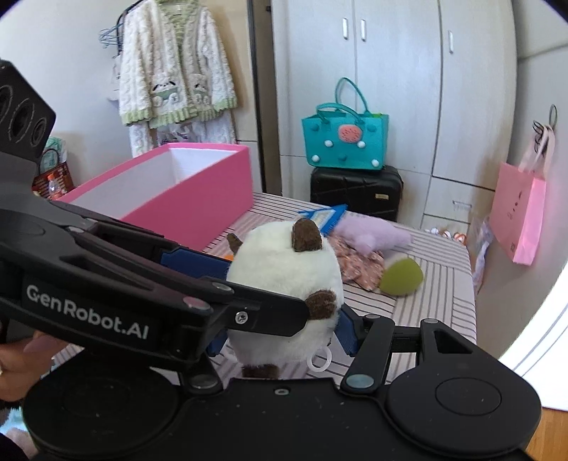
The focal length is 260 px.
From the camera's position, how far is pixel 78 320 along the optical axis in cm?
4.6

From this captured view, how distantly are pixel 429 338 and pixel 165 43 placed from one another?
1.250 metres

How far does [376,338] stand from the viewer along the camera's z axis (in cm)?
8.2

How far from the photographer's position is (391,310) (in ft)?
0.874

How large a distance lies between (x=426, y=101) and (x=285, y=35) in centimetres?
64.4

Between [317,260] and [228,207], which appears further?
[228,207]

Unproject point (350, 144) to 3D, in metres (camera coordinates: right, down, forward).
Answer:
(0.252, -0.370, 0.888)

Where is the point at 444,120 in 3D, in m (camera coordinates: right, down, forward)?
(0.656, -0.505, 0.821)

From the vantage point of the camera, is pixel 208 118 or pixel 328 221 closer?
pixel 328 221

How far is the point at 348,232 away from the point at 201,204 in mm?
194

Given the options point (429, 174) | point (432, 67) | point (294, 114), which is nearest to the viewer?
point (432, 67)

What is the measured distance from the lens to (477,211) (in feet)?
3.126

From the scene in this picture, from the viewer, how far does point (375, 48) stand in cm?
77.1

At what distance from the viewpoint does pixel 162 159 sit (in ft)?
1.565

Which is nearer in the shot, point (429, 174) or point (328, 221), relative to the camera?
point (328, 221)

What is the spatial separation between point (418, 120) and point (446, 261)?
0.822m

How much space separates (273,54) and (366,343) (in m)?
1.272

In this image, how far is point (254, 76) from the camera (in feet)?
2.692

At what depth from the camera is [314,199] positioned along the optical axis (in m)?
1.014

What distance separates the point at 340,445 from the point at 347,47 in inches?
45.74

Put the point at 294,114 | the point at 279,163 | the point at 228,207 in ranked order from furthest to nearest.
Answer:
the point at 279,163, the point at 294,114, the point at 228,207

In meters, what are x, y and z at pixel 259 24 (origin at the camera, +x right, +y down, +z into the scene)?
(-0.108, -1.115, 0.982)

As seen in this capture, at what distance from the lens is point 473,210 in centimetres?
96.4
